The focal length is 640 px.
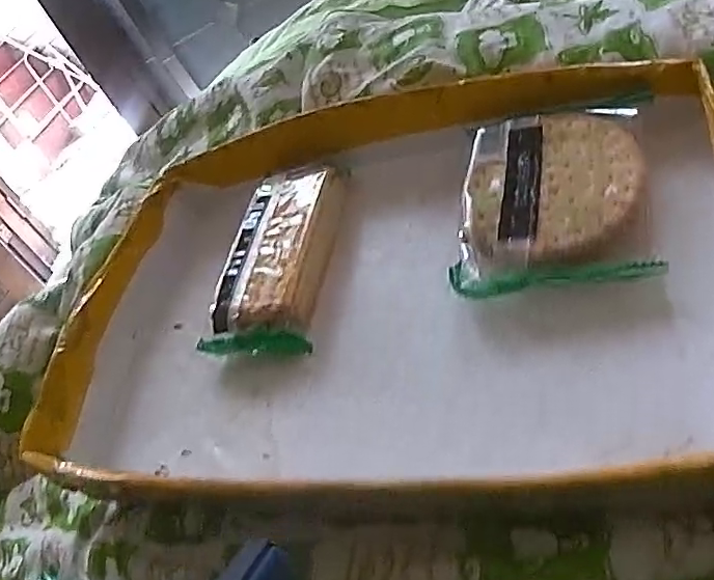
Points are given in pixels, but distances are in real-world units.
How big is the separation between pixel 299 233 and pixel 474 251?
0.087 meters

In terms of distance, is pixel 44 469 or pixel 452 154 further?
pixel 452 154

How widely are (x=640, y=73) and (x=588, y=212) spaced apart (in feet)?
0.253

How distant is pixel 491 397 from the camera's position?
21.2cm

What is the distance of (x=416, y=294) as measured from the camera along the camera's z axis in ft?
0.840

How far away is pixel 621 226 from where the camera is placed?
21.3cm

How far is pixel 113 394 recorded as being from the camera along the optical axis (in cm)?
30.2

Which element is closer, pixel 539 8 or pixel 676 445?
pixel 676 445

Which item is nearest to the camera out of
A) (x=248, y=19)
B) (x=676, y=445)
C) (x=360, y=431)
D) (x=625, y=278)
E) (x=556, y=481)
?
(x=556, y=481)

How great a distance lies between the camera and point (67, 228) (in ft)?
7.351

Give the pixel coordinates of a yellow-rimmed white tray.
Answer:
[434, 475]

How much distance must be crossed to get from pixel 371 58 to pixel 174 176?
129mm

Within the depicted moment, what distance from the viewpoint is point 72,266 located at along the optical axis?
0.358m

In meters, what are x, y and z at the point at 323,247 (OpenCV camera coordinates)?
(-0.016, -0.019, 0.292)

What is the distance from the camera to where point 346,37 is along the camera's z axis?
35.9cm

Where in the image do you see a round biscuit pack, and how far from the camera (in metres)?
(553, 190), 0.235 metres

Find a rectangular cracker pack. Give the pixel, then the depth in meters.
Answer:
(283, 247), 0.288 meters

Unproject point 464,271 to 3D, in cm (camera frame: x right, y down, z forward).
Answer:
(4.1, -0.7, 23.9)

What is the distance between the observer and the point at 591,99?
25.8cm

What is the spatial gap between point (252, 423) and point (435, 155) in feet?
0.476
